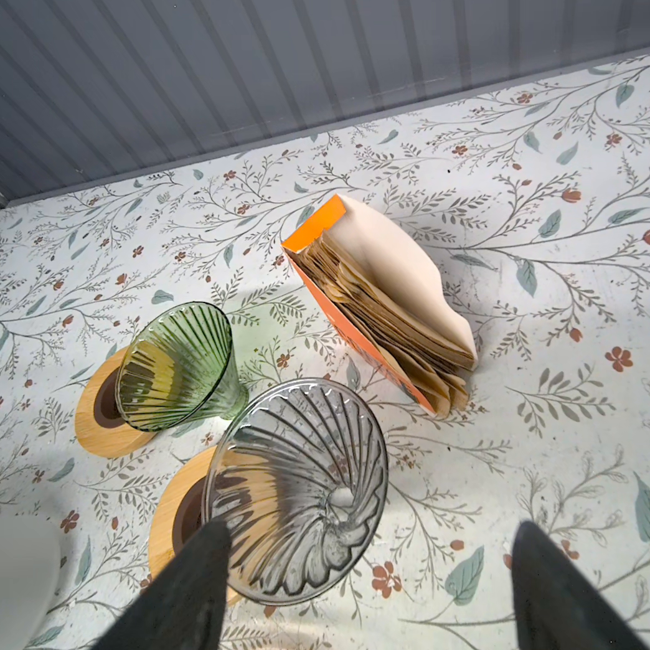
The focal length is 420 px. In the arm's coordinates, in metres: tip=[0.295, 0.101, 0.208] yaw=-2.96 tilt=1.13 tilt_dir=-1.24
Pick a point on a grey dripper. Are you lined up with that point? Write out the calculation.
Grey dripper: at (305, 490)
Spot straight below the gripper: (463, 600)
Gap right in the image ≈ -0.096 m
Gap up in the image ≈ 0.059 m
Image right, in the arm's axes = (cos(yaw), sin(yaw)) = (cos(-2.96), sin(-2.96)) = (-0.984, -0.181)
Image up, in the arm's axes = (-sin(yaw), cos(yaw)) = (0.181, -0.984)
Move = gap right × image right + gap up × image up = -0.096 × (-0.984, -0.181) + 0.059 × (0.181, -0.984) = (0.105, -0.041) m
New position = tip + move = (0.295, 0.101) + (0.105, -0.041) = (0.400, 0.060) m
Length of the move = √(0.105² + (-0.041)²) = 0.113 m
Lined up (within 0.02 m)? 0.113 ≥ 0.02, so no
